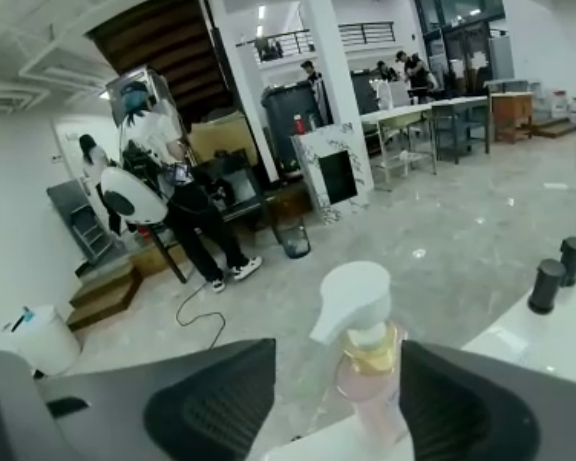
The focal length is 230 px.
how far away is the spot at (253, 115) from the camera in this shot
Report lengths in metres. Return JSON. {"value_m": 2.20}
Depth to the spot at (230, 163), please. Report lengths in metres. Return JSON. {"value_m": 1.72}
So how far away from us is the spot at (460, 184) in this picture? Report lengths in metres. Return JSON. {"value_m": 1.85}
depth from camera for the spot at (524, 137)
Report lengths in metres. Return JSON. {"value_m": 2.34}
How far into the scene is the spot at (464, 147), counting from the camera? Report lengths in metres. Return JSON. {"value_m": 2.66}
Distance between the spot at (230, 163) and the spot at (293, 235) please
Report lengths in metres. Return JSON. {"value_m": 0.72}
